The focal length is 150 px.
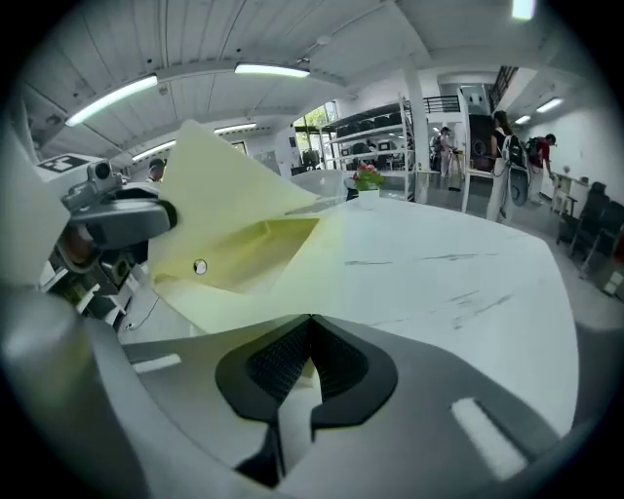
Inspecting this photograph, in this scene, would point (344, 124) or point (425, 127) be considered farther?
point (344, 124)

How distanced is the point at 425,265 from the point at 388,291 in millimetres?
96

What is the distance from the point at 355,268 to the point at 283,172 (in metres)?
6.41

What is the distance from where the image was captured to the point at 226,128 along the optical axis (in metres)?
3.11

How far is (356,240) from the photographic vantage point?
1.103 ft

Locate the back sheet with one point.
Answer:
(292, 293)

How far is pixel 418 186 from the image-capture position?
249.1cm

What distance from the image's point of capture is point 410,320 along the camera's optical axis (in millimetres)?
150

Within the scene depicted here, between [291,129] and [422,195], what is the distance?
5.72m

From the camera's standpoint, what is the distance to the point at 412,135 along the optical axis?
2.10 m

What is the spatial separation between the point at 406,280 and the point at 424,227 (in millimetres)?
209

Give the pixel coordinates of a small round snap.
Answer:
(199, 265)

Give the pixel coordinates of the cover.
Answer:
[219, 180]

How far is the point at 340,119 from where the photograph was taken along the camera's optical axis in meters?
2.61

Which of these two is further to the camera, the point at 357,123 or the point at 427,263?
the point at 357,123

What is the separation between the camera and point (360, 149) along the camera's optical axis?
280.1 cm

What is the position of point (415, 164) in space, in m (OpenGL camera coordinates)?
(2.034, 1.533, -2.327)

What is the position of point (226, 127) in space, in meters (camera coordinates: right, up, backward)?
(-2.388, 3.210, -3.109)

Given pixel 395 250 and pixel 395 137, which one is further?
pixel 395 137

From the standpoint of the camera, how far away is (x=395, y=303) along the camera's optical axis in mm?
177
